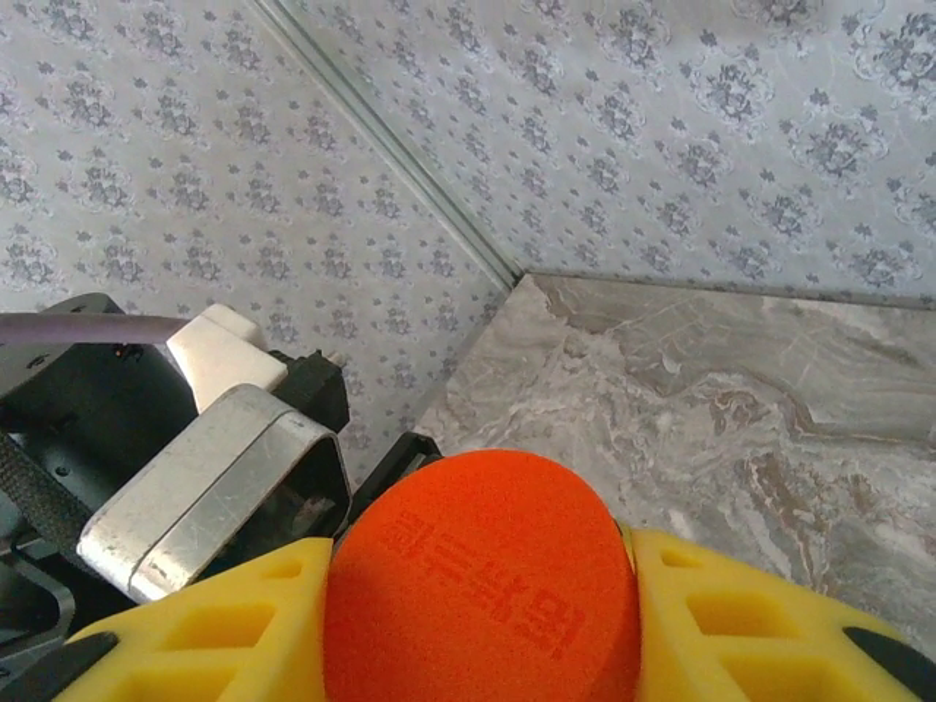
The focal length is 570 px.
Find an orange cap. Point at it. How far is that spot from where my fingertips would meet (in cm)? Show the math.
Where the fingertips would meet: pixel (476, 567), depth ≈ 9.3 cm
Orange cap: pixel (483, 584), depth ≈ 7.9 cm
Forward = object depth - fingertip depth = 7.9 - 9.3 = -1.4 cm
Right of the fingertips ≈ 0.1 cm
Down from the fingertips ≈ -0.3 cm
Distance = √(forward² + right² + down²) = √((-1.4)² + 0.1² + (-0.3)²) = 1.4 cm
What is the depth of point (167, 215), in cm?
68.2
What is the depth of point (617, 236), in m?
0.686
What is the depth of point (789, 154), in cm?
44.6
